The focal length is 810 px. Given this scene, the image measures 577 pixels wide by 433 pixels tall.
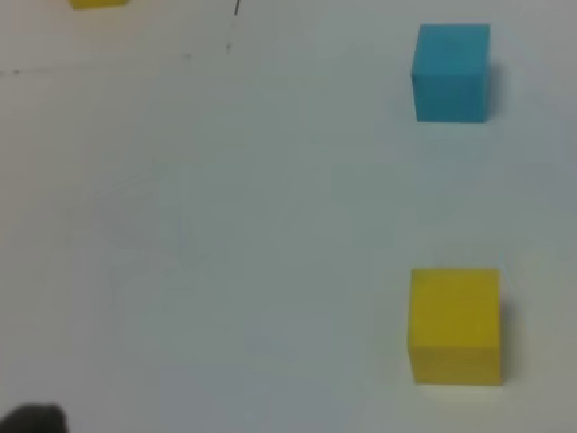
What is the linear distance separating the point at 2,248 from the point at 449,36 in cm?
28.7

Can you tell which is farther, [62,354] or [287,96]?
[287,96]

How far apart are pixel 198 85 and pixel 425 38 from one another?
158mm

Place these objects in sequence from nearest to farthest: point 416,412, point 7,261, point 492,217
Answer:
point 416,412, point 492,217, point 7,261

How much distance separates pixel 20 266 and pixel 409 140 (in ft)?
0.771

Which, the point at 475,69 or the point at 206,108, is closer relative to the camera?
the point at 475,69

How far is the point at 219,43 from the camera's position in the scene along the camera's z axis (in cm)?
56.0

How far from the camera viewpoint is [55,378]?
0.423m

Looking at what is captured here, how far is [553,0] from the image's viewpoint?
51.2cm

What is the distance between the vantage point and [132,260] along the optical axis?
1.507 ft

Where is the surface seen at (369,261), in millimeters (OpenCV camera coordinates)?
(42, 24, 422)

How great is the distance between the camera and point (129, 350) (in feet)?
1.388

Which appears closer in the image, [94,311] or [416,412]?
[416,412]

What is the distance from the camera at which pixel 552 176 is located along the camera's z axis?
429 mm

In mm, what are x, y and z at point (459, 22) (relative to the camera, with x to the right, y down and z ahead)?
(110, -125, 519)

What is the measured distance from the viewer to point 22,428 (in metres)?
0.108

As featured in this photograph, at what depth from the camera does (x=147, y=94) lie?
544 millimetres

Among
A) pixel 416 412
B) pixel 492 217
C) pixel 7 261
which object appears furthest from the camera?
pixel 7 261

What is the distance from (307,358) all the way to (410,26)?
0.244 meters

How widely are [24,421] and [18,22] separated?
0.570 metres

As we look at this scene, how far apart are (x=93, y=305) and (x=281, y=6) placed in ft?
0.828

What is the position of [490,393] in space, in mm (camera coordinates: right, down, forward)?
(92, 80, 364)

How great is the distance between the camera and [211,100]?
1.728 ft
